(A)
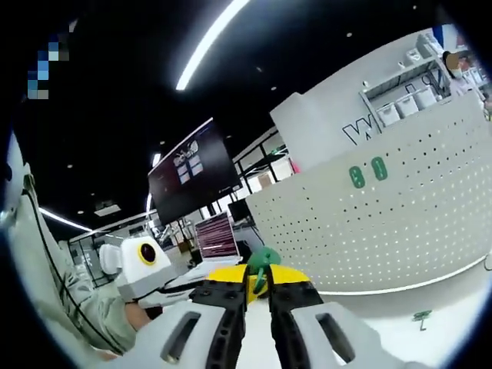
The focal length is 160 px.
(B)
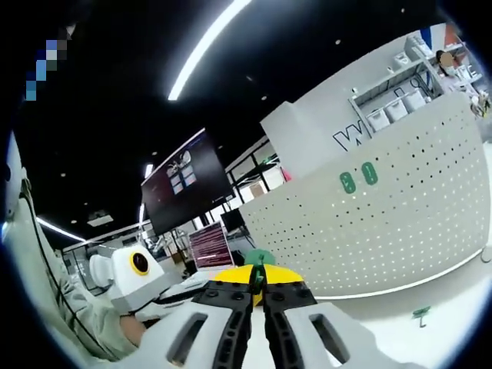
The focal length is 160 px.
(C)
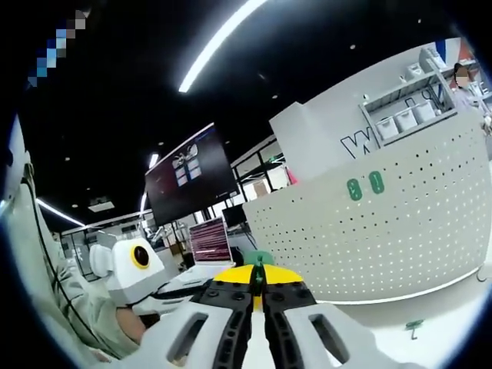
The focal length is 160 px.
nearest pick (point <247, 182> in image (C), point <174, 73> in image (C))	point <174, 73> in image (C)
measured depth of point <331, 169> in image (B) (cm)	31
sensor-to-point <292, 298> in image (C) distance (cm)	6
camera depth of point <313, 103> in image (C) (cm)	256
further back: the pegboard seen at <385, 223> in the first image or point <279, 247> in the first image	point <279, 247> in the first image
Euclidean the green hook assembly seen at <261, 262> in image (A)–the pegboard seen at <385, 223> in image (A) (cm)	29
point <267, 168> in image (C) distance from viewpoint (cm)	422
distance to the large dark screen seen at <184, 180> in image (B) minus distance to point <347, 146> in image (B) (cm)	-160
